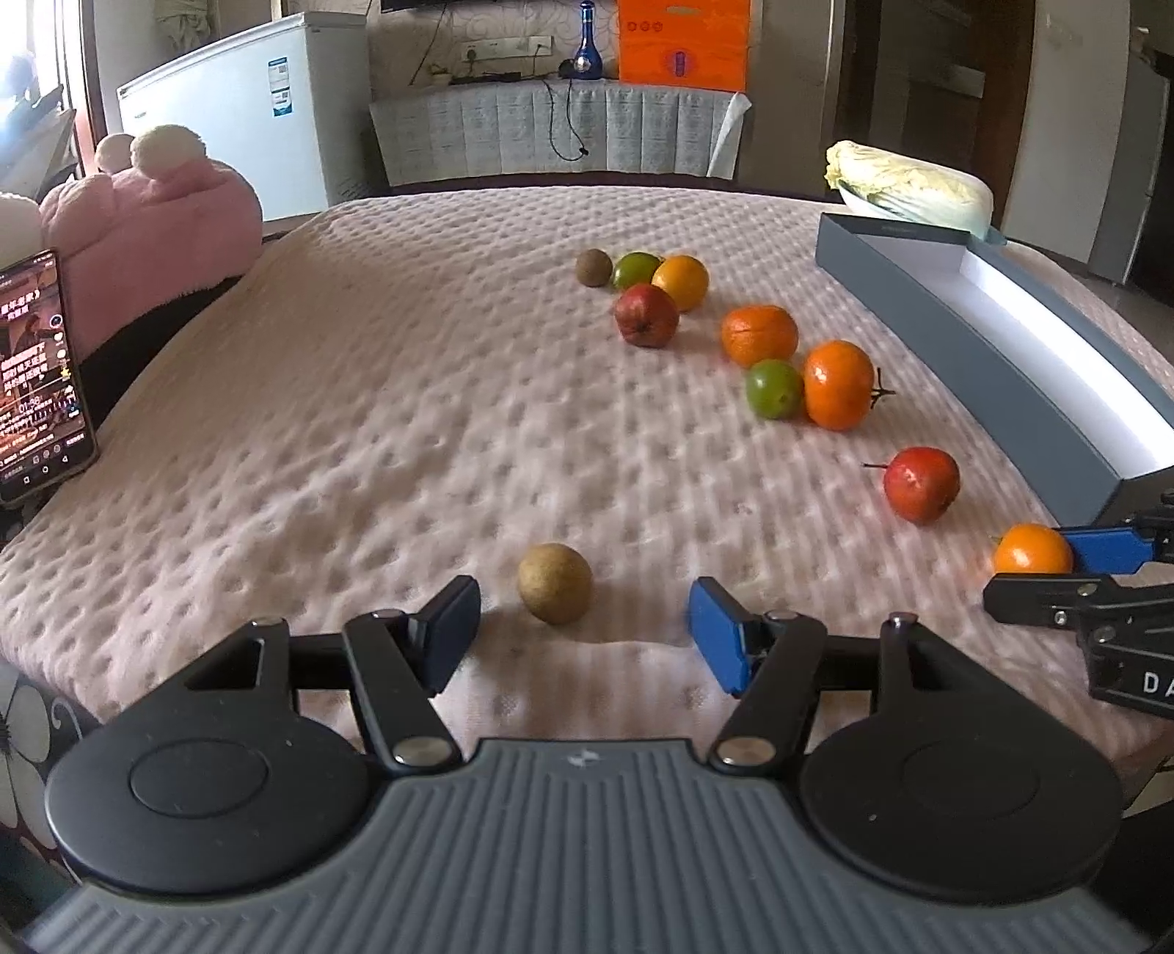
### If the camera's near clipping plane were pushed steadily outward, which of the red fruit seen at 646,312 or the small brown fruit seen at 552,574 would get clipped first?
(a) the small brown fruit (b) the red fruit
(a) the small brown fruit

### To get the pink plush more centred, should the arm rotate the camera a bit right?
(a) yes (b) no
(b) no

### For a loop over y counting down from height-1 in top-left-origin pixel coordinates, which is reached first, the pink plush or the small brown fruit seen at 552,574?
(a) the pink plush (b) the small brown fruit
(b) the small brown fruit

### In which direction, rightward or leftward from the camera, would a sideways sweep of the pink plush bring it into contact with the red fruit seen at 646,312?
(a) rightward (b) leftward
(a) rightward

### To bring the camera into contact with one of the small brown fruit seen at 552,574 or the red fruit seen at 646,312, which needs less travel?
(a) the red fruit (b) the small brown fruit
(b) the small brown fruit

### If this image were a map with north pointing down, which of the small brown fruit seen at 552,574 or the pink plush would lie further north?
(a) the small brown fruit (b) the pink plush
(a) the small brown fruit

